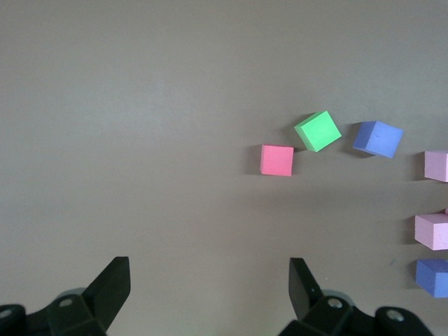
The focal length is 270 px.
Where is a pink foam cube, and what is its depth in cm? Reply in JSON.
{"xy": [436, 160], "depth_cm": 58.1}
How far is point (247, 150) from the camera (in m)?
0.61
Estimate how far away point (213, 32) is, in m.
0.58
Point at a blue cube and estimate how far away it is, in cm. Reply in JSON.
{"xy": [379, 138], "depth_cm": 54.5}
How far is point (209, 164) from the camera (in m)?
0.62
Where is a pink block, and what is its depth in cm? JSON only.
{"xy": [276, 157], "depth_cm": 55.7}
